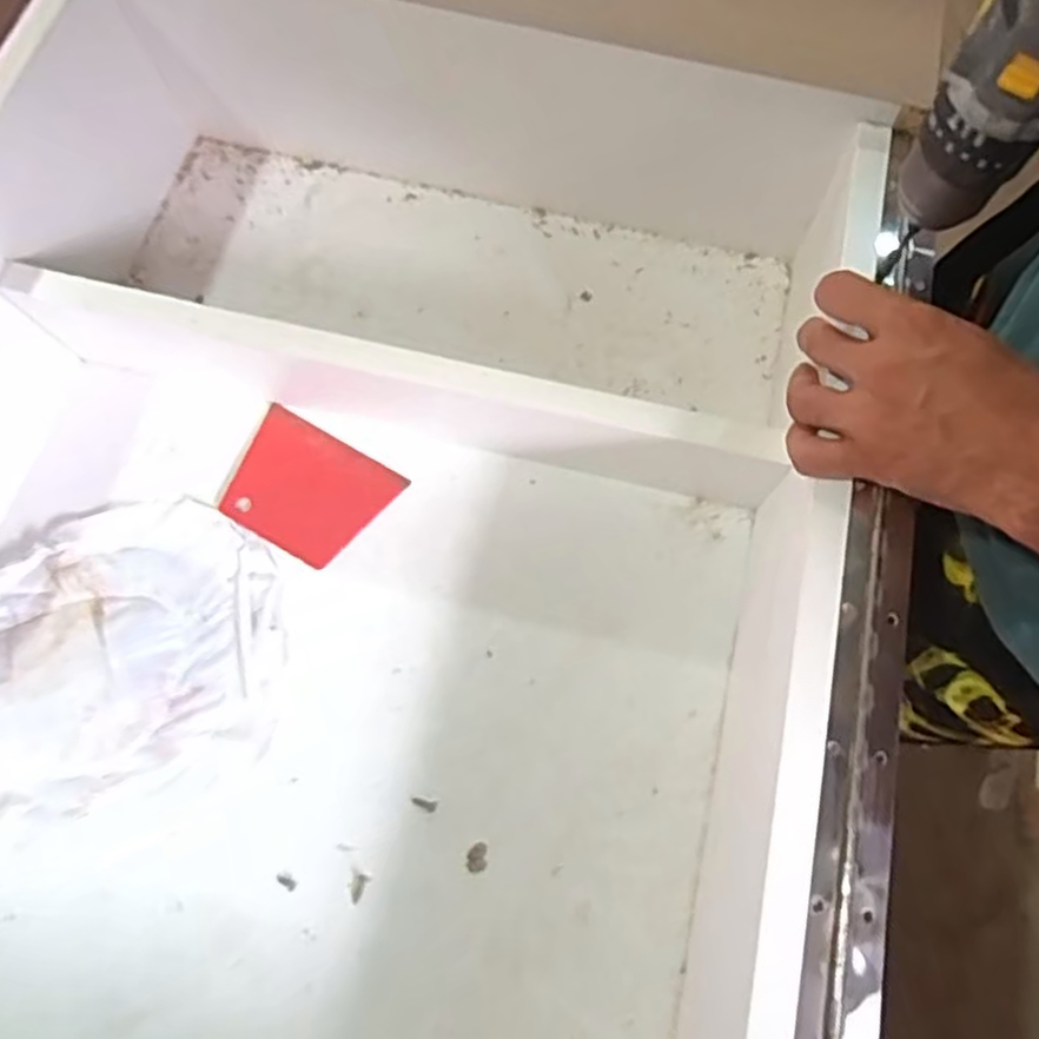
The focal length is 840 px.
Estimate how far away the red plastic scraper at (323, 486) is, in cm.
56.8
